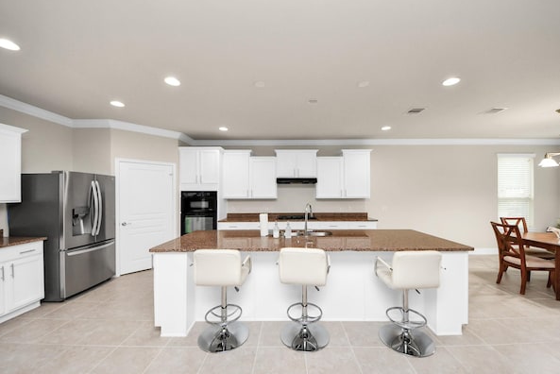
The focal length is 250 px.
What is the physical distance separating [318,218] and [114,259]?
144 inches

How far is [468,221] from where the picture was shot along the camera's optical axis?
17.6ft

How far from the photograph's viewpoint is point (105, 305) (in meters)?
3.13

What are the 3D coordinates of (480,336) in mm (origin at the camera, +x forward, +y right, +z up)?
(2327, 1942, -1450)

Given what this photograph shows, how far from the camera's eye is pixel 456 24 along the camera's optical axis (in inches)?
67.9

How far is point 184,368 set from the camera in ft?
6.51

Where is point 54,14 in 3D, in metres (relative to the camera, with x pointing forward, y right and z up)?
(1.72, -1.50, 1.15)

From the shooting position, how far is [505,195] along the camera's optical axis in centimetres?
542

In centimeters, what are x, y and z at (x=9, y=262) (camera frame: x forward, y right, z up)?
(277, -291, -82)

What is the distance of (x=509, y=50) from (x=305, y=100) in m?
1.97

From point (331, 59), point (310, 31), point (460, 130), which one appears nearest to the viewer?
point (310, 31)

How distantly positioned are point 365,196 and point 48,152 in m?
5.43

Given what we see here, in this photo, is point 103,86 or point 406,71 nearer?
point 406,71

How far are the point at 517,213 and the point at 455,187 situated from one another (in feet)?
5.16

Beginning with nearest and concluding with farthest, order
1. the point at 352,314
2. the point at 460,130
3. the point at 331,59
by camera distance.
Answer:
1. the point at 331,59
2. the point at 352,314
3. the point at 460,130

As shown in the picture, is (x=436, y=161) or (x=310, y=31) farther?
(x=436, y=161)

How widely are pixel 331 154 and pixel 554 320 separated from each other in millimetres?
4053

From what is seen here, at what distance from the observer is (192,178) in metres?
4.89

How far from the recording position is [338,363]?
200 cm

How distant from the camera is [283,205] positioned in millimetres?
5459

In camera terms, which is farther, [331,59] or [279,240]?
[279,240]

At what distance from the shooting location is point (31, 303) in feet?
9.94

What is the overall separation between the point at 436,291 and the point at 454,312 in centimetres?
27
